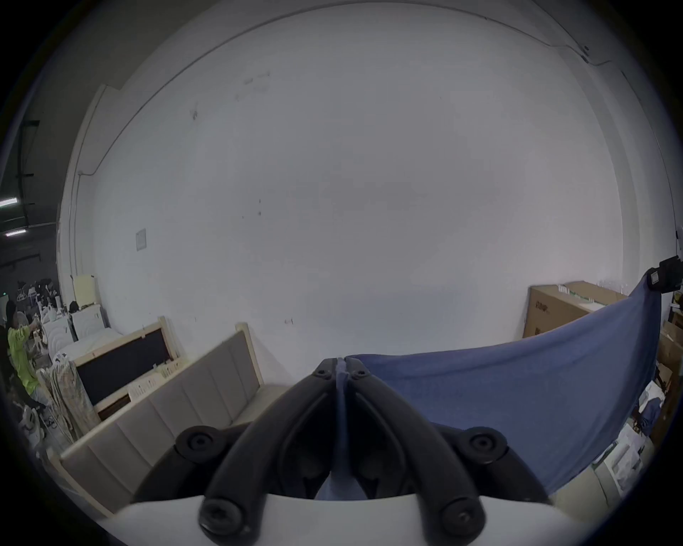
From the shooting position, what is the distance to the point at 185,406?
498 mm

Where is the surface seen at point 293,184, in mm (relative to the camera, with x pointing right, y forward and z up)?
(-227, 871, 418)

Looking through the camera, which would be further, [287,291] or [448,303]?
[287,291]

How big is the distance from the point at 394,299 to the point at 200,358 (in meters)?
0.880

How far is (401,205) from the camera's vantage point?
0.809 meters

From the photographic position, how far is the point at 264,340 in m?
1.025

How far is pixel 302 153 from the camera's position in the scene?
0.838m

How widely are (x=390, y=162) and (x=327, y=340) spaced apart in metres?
0.879

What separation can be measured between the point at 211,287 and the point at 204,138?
38.46 inches

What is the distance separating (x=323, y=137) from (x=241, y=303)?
0.949 meters

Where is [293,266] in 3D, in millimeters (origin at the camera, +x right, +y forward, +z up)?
(-226, 931, 35)

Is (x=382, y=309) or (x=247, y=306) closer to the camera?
(x=382, y=309)

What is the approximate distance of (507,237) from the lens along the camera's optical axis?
2.421ft

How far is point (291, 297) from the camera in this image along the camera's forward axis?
0.956 metres

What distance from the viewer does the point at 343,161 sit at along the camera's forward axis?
0.816 meters

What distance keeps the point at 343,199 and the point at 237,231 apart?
0.575m

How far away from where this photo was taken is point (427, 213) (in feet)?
2.609

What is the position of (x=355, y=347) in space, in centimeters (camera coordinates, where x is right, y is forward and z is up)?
(6.4, 94.1, -35.8)

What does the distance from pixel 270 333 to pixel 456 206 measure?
1110 millimetres

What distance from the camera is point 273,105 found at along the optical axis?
81.4cm
